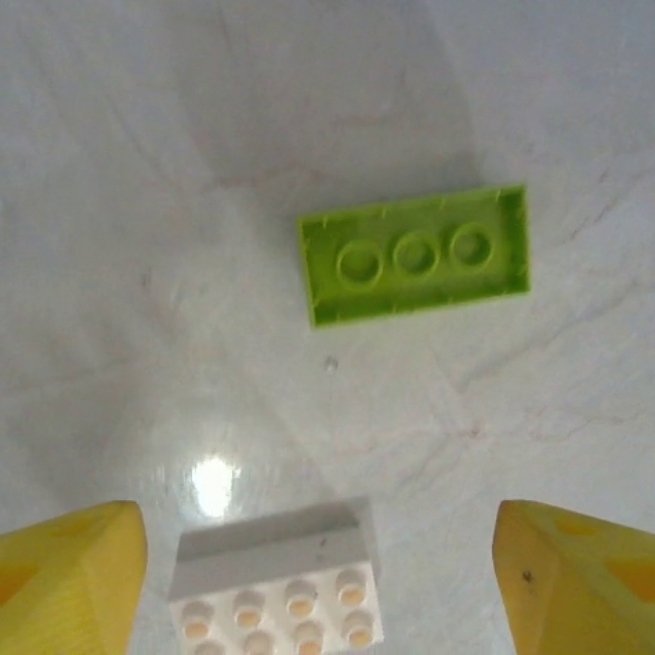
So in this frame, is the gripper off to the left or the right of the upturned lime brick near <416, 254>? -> Left
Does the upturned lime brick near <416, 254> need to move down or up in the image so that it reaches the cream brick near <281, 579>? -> Down
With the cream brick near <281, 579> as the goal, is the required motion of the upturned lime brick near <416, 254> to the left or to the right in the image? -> Left
